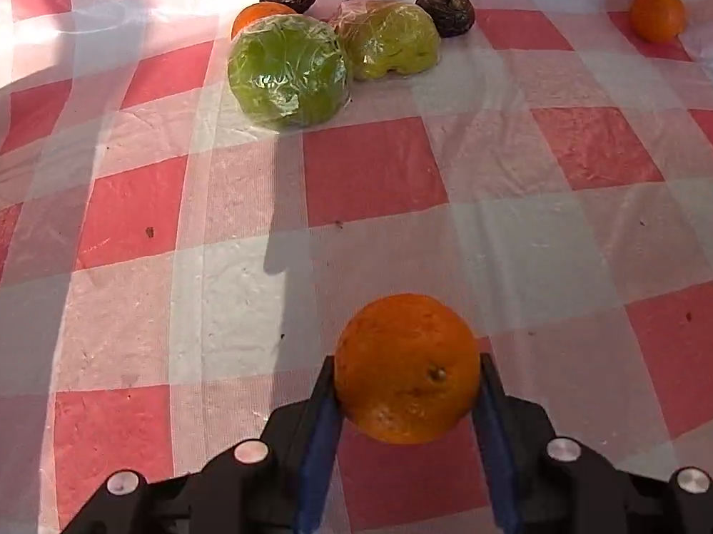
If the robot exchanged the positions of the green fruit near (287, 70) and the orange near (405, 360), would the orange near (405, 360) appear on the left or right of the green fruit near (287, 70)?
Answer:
Left
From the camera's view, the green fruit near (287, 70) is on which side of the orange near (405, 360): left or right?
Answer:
Left
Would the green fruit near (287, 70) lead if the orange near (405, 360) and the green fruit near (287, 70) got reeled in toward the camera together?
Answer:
No
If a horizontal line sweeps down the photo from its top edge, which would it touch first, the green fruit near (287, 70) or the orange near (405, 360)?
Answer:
The green fruit
